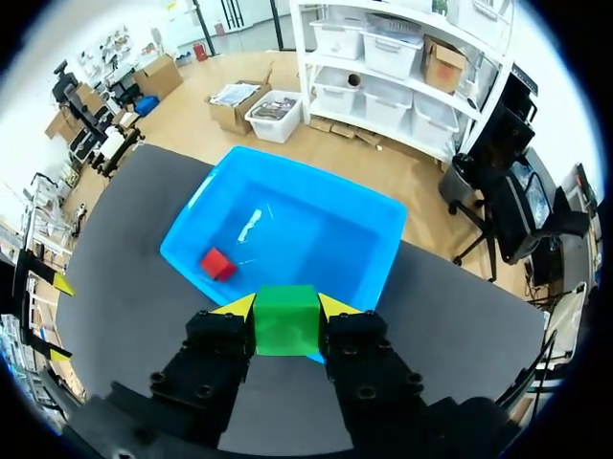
### What distance separates the point at (x=438, y=156) from the camera? A rough figure will do.
roughly 99 cm

### The point at (x=242, y=390) is how far from the red cube located at (x=216, y=264)? A rough figure will do.
roughly 17 cm

### What's the distance from my viewpoint to the green cube located at (x=284, y=320)? A rough figure will do.
roughly 9 cm

### Say the depth of the point at (x=242, y=390). A rough figure will do.
roughly 18 cm

